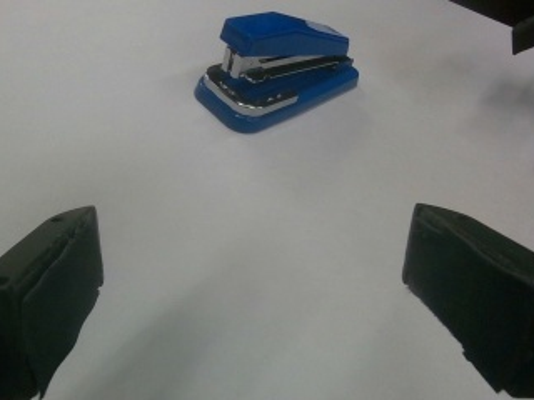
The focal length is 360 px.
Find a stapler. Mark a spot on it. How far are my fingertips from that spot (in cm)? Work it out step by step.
Where the fingertips would meet: pixel (248, 224), depth ≈ 11.4 cm
Stapler: pixel (286, 70), depth ≈ 23.9 cm
Ahead = object depth - fingertip depth = 23.9 - 11.4 = 12.5 cm
Right of the fingertips ≈ 3.6 cm
Down from the fingertips ≈ -9.3 cm
Total distance = √(ahead² + right² + down²) = √(12.5² + 3.6² + (-9.3)²) = 16.0 cm
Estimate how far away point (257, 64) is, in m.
0.225
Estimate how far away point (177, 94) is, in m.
0.244
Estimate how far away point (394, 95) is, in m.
0.294
